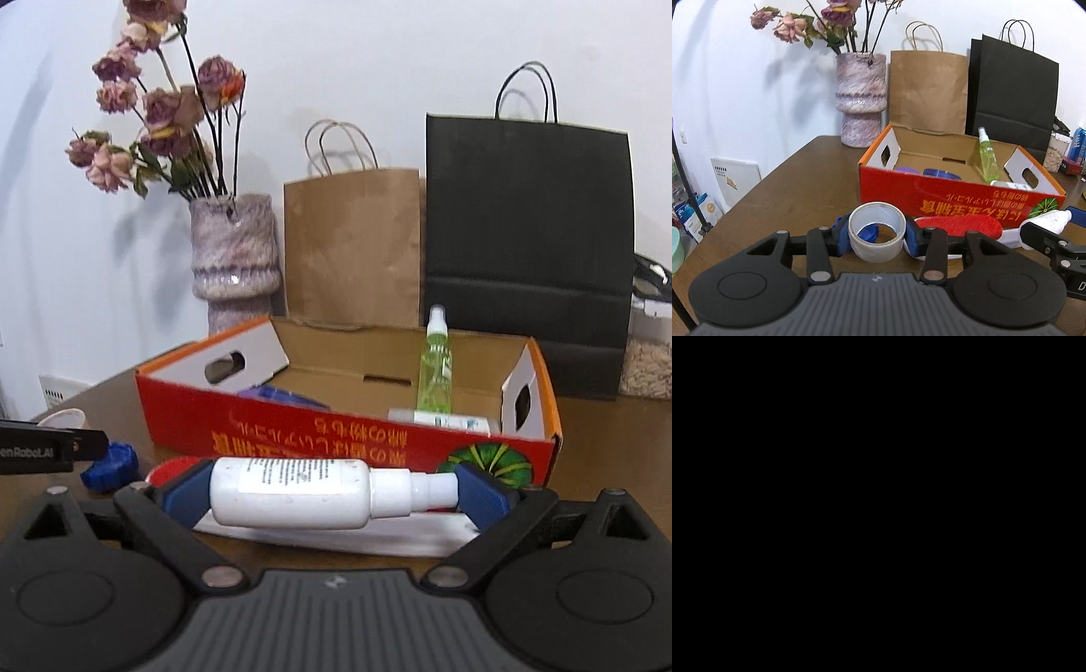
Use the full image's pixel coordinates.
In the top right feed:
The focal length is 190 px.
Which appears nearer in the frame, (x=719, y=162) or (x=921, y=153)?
(x=921, y=153)

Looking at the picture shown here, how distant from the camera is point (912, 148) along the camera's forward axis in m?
0.457

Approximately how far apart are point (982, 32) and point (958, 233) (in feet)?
1.791

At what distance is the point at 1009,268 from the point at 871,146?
26.9cm

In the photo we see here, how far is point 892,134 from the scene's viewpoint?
1.400 feet

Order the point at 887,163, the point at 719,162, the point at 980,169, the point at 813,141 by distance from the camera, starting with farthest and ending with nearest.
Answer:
1. the point at 719,162
2. the point at 813,141
3. the point at 980,169
4. the point at 887,163

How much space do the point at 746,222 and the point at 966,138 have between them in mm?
466

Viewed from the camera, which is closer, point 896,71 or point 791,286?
point 791,286

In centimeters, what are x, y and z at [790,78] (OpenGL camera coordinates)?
(-29.4, 31.9, -54.7)

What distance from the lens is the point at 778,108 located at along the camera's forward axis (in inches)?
23.79

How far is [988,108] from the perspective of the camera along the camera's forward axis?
15.29 inches

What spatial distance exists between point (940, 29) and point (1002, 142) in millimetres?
351

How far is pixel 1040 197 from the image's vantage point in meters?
0.200

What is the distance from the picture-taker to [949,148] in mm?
434

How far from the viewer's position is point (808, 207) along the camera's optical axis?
280mm

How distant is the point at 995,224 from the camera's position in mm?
210

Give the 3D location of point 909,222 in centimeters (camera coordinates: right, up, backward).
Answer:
(2.2, -3.5, -13.1)
